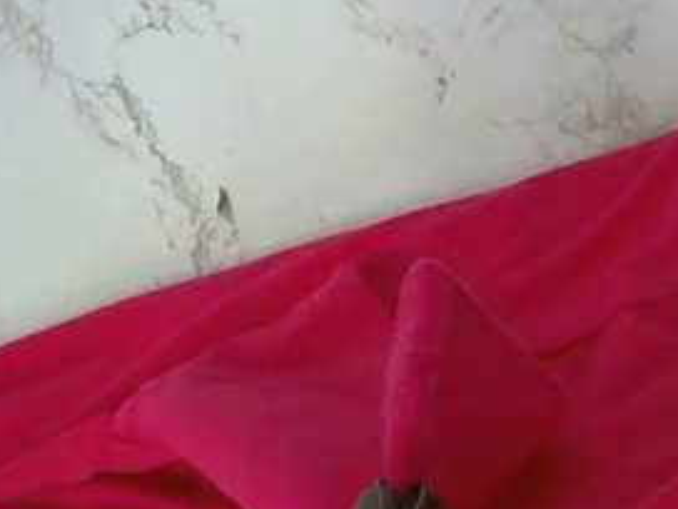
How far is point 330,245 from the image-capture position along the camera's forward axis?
346mm

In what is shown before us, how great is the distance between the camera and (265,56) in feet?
1.241

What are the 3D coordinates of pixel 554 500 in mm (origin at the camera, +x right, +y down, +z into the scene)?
(63, 72, 277)

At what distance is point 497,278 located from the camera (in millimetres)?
314

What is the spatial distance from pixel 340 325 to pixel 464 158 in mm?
73

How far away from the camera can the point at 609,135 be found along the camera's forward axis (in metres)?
0.321

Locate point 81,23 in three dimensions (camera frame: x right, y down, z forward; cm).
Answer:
(-10.3, -9.2, 41.6)

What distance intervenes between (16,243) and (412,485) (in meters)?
0.312

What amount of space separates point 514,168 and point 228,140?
0.112 metres

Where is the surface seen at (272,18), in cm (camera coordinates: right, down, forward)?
(-2.4, -8.6, 37.9)

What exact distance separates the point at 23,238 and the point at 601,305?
24.2 cm

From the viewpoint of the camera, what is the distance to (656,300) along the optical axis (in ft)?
0.960

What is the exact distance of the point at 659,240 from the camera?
0.973ft

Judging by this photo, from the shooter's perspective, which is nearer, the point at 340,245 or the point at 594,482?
the point at 594,482

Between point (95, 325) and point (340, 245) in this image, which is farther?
point (95, 325)

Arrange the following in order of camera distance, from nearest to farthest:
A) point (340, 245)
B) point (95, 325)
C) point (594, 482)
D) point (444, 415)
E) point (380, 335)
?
point (444, 415), point (594, 482), point (380, 335), point (340, 245), point (95, 325)

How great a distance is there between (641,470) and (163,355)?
175 millimetres

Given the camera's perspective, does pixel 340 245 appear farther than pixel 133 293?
No

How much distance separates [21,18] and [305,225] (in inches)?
6.35

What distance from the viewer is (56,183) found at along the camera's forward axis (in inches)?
16.23

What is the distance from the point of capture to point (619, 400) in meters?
0.290

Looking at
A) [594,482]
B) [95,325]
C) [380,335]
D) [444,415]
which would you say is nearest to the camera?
[444,415]

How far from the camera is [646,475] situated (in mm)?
281
